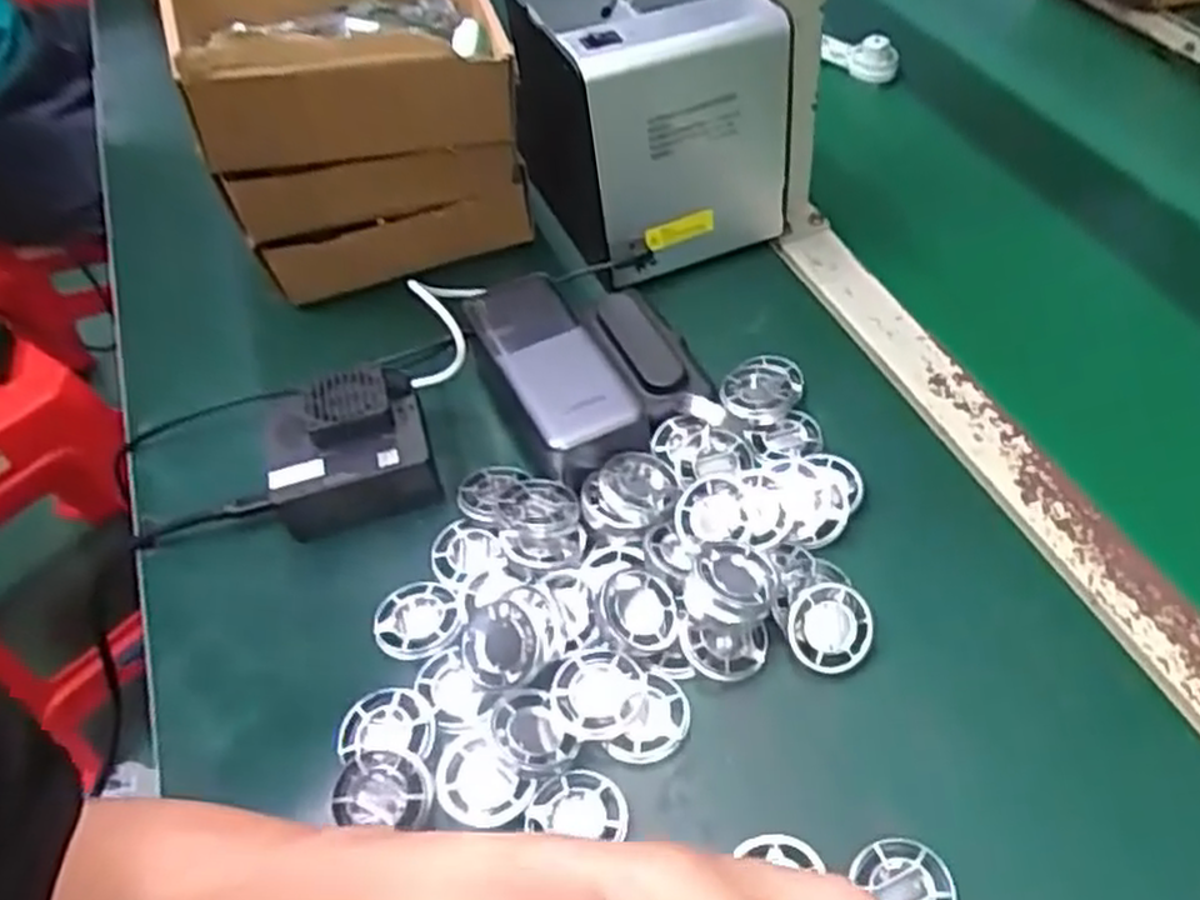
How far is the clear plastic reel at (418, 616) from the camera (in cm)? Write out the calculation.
Endpoints: (372, 621), (465, 620)
Real size: about 4.3 cm
Size in pixels = sqrt((465 - 372)^2 + (621 - 620)^2) = 93 px
Focal length: about 910 px
Distance from the camera = focal length * real size / size in pixels = 910 * 4.3 / 93 = 42.1 cm
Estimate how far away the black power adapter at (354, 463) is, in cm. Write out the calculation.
Endpoints: (266, 472), (425, 425)
Real size: about 8.5 cm
Size in pixels = sqrt((425 - 266)^2 + (472 - 425)^2) = 166 px
Distance from the camera = focal length * real size / size in pixels = 910 * 8.5 / 166 = 46.6 cm
